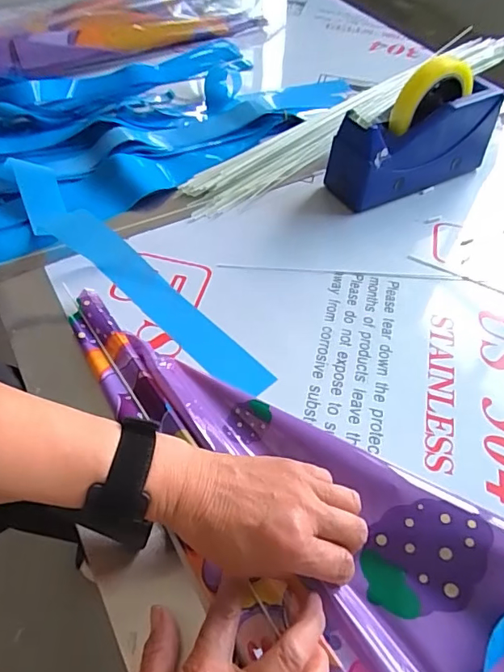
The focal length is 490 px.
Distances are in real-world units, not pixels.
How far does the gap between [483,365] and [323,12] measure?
0.841 m

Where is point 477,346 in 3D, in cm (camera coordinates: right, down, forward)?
(21.5, 1.1, 46.9)

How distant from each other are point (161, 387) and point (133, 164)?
33.9 centimetres

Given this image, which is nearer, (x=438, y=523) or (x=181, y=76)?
(x=438, y=523)

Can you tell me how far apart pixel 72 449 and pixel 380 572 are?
0.223 m

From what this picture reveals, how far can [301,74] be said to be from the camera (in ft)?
3.211

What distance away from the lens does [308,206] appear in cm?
60.9

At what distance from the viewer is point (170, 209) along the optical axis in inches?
23.35

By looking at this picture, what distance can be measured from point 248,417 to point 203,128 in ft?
1.522

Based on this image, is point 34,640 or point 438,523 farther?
point 34,640

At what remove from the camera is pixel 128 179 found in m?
0.612

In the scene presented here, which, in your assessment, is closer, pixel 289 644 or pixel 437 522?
pixel 289 644

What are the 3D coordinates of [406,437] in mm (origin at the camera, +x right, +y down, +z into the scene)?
(128, 84, 406)

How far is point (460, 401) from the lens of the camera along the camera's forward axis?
1.416ft

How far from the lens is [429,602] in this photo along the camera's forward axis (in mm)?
327

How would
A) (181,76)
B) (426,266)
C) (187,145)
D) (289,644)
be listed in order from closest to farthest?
1. (289,644)
2. (426,266)
3. (187,145)
4. (181,76)

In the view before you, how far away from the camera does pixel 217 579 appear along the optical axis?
33.1 cm

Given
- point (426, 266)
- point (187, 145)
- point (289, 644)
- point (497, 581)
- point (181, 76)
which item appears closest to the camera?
point (289, 644)

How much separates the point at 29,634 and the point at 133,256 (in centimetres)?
60.2

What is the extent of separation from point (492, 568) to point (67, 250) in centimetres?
47.9

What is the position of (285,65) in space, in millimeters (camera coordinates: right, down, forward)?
(65, -523, 973)

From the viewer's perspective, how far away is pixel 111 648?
2.363ft

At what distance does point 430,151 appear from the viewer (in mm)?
577
